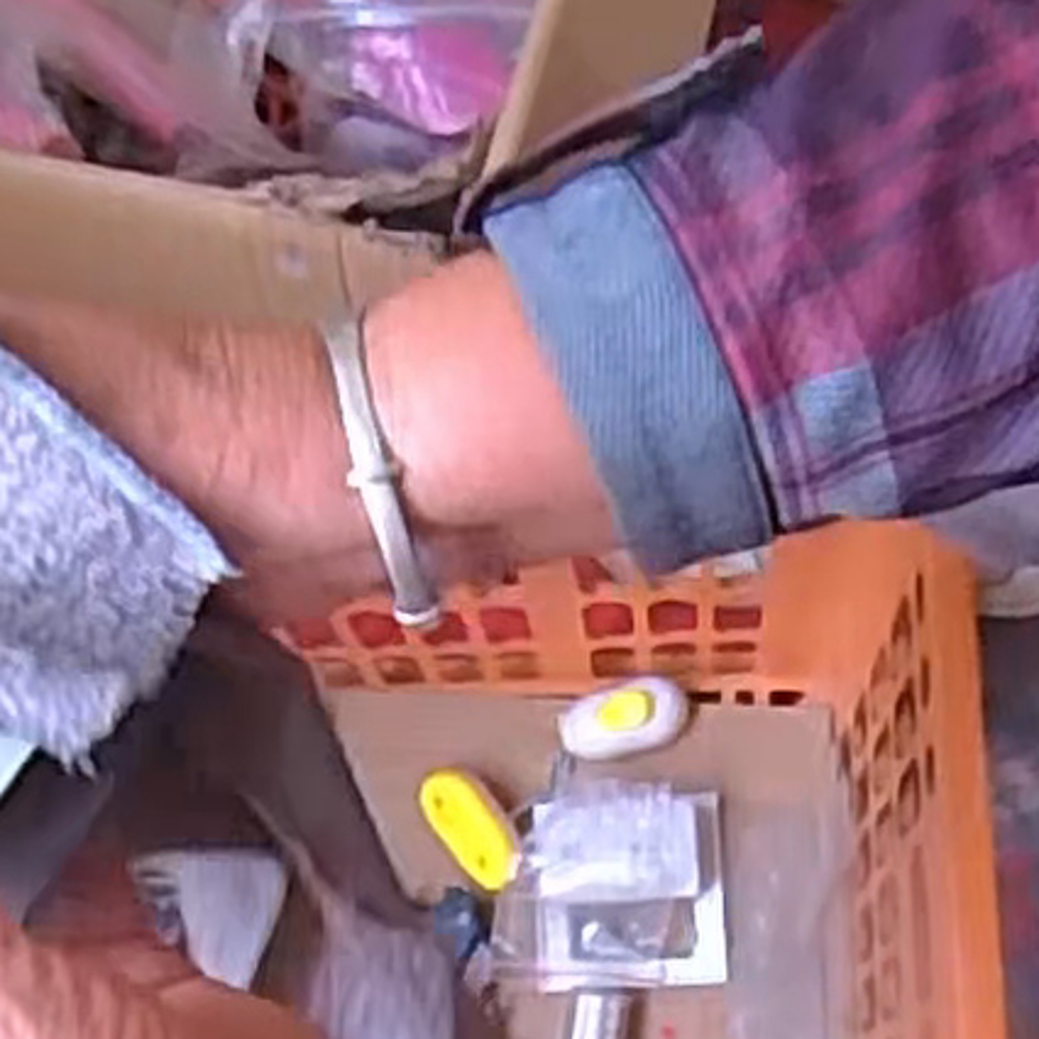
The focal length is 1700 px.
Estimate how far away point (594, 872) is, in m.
0.742
